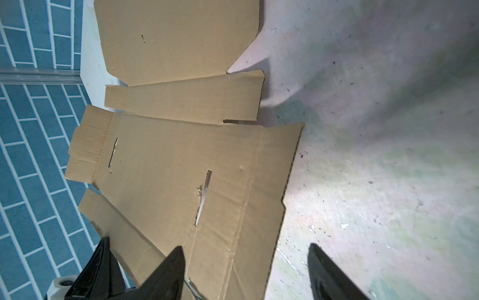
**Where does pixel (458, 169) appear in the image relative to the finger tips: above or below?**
above

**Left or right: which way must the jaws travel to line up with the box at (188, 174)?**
left

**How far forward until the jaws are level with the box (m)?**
0.106 m

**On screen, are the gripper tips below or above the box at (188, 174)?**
below

